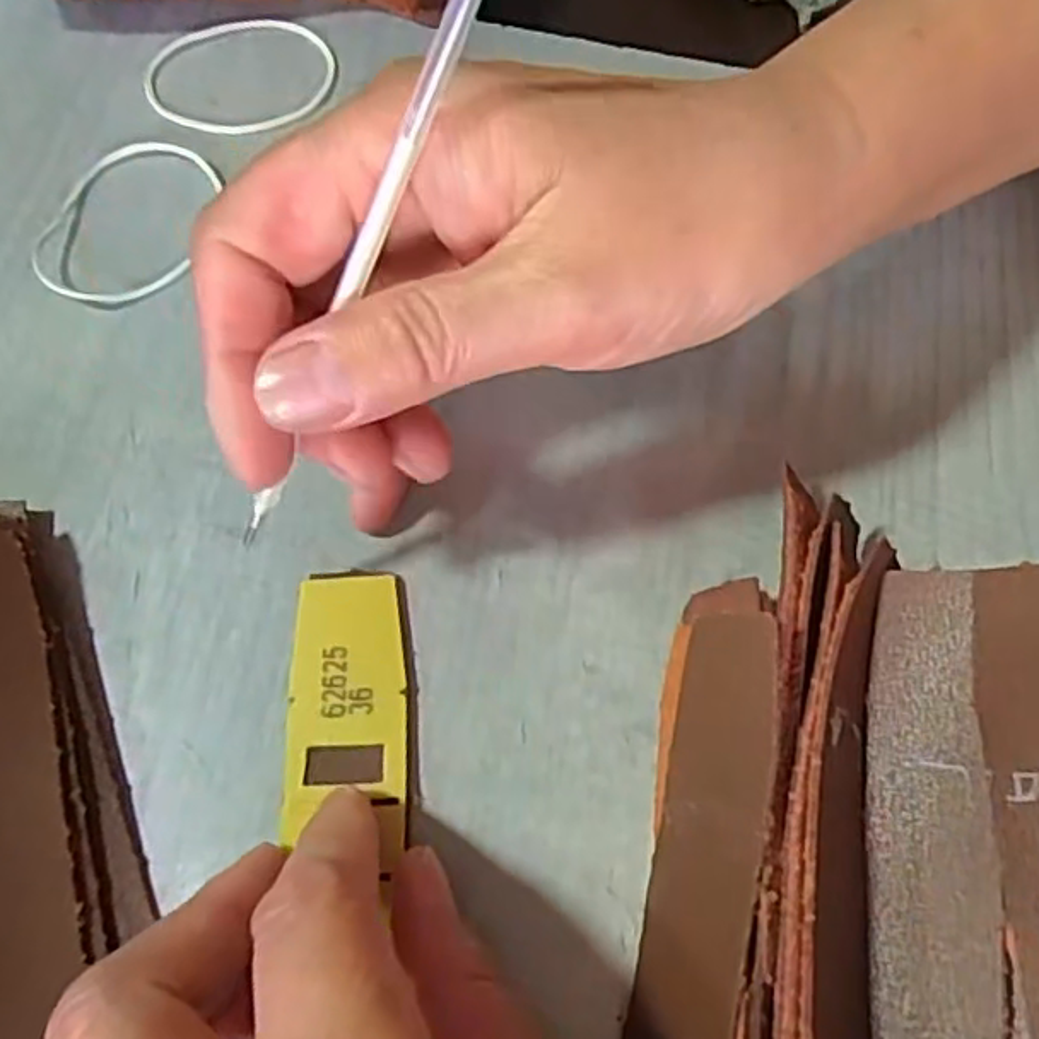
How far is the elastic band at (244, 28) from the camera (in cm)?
28.5
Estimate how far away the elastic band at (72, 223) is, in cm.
26.2
